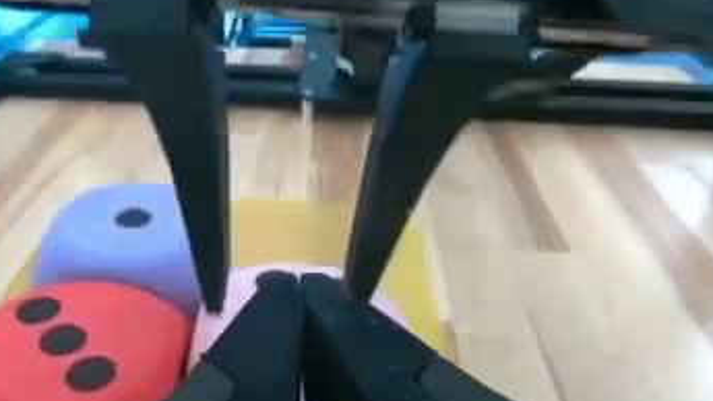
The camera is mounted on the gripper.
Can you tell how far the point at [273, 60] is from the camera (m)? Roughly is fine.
Relative to the camera, the point at [273, 60] sits at a depth of 0.73 m.
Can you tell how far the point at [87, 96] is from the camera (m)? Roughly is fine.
Relative to the camera, the point at [87, 96] sits at a depth of 0.63 m.
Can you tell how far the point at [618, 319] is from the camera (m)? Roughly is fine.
Relative to the camera, the point at [618, 319] sits at a depth of 0.41 m.
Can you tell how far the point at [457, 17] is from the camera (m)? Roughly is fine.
Relative to the camera, the point at [457, 17] sits at a depth of 0.16 m.
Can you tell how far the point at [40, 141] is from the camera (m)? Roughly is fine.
Relative to the camera, the point at [40, 141] sits at a depth of 0.55 m.
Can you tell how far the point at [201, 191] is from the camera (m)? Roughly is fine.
Relative to the camera, the point at [201, 191] sits at a depth of 0.16 m.
